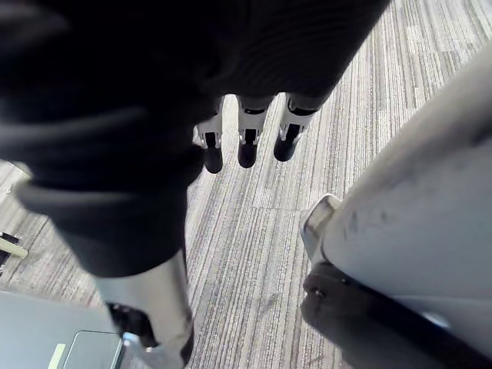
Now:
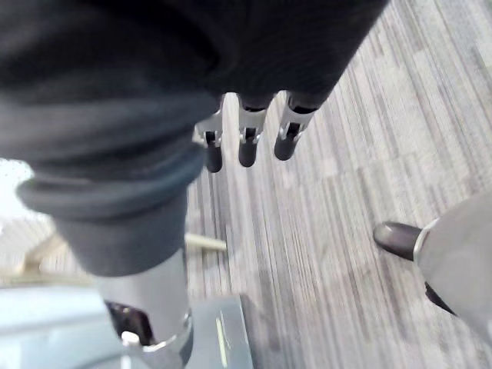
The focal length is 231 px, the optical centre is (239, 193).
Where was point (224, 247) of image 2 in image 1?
hidden
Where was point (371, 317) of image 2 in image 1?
out of view
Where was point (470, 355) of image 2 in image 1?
out of view
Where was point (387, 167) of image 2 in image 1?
hidden
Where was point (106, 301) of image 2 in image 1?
on the gripper
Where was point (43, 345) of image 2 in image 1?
out of view
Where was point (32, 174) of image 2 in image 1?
on the gripper
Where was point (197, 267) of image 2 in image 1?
hidden
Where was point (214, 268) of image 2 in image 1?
hidden
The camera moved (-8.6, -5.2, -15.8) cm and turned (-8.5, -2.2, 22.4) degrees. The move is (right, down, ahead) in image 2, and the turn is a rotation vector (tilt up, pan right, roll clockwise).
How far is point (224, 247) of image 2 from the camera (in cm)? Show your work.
Match in image 1: hidden, so can't triangulate
Estimated depth ≈ 71.9 cm
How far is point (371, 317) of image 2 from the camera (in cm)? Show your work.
Match in image 1: out of view, so can't triangulate
Estimated depth ≈ 49.4 cm
